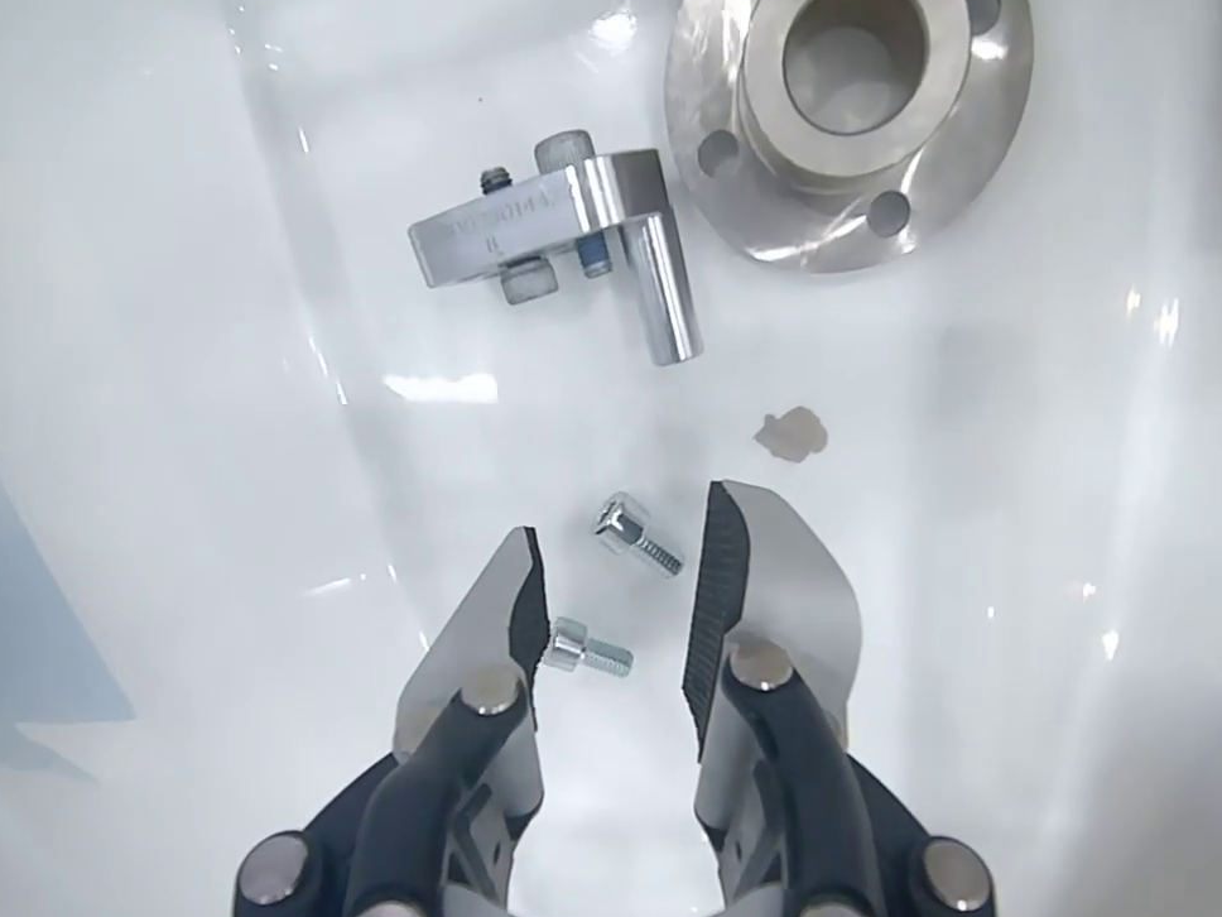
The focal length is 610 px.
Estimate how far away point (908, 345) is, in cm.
11.7
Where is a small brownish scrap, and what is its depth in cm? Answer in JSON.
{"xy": [789, 433], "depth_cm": 12.9}
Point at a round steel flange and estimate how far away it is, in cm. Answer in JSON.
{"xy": [850, 71], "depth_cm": 9.6}
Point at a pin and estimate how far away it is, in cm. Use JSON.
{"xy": [573, 238], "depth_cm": 9.6}
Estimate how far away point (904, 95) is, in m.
0.093
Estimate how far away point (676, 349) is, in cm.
11.1
